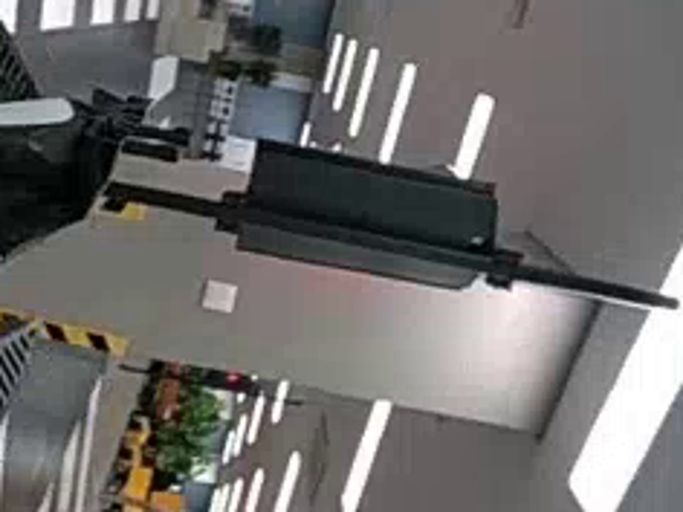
How far back from the lens is pixel <403, 62>? Measure in cm. Format: JSON

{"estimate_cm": 652}

What distance is pixel <308, 65> from the camera at? Measure in cm. Format: JSON

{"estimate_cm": 979}

For pixel <626, 85> and pixel <160, 59>, which is farther from the camera? Format: JSON

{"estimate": "pixel <160, 59>"}

Give the depth of pixel <481, 293> relative to the camera. Measure in cm. Format: JSON

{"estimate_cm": 258}

depth of pixel <134, 10>
Measure in cm. Format: JSON

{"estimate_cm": 464}

Tell me the distance from the viewpoint to pixel <282, 88>. Measure in cm. Format: JSON

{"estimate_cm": 980}

